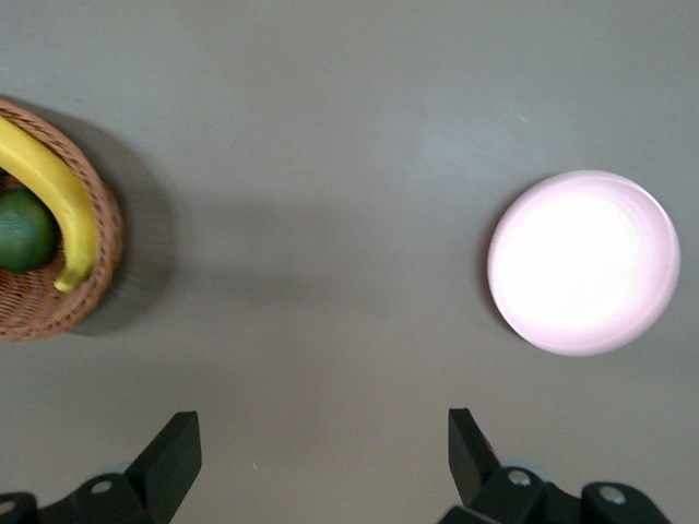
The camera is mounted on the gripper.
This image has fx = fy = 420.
Say how the jaws should travel, in their own frame, to arrive at the banana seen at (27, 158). Left by 0.297 m, then up by 0.132 m, then forward by 0.256 m
how far do I still have to push forward to be even with the pink plate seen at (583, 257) 0.300 m
what correction lines the end effector up with the pink plate? horizontal and vertical Right by 0.267 m, then up by 0.032 m
